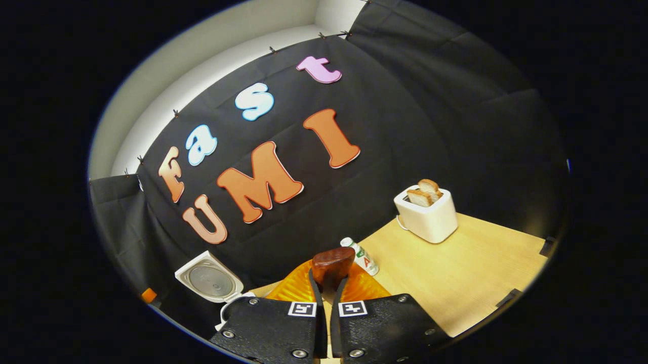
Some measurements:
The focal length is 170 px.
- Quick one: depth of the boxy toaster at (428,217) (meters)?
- approximately 0.36 meters
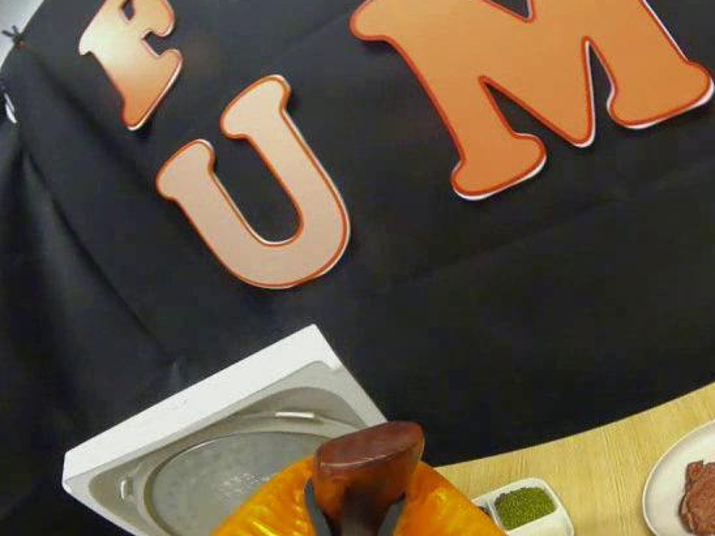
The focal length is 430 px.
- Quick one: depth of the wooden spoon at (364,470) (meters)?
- approximately 0.10 meters
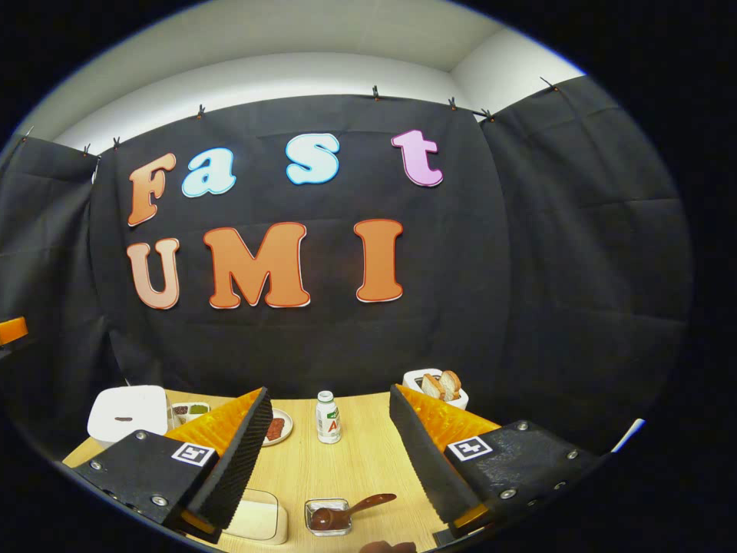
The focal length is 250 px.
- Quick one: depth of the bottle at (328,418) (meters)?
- approximately 0.46 meters
